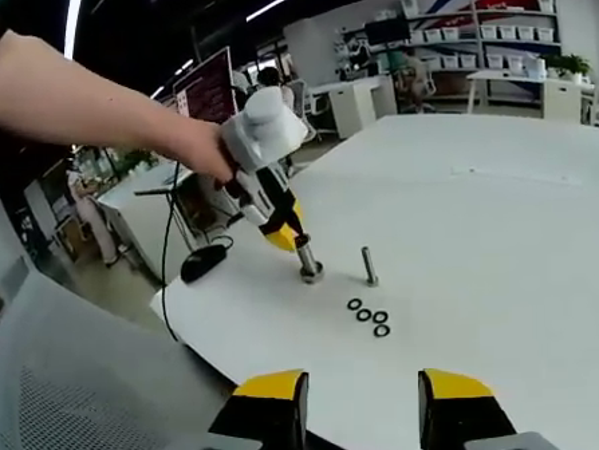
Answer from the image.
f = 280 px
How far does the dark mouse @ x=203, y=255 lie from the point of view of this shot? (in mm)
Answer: 569 mm
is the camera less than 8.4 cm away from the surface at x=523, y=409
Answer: No
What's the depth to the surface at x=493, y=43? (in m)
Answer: 3.805 m
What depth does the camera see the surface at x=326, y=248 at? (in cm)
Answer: 47.7 cm
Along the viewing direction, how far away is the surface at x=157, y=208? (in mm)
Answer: 1780 mm
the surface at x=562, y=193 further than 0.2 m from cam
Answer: Yes
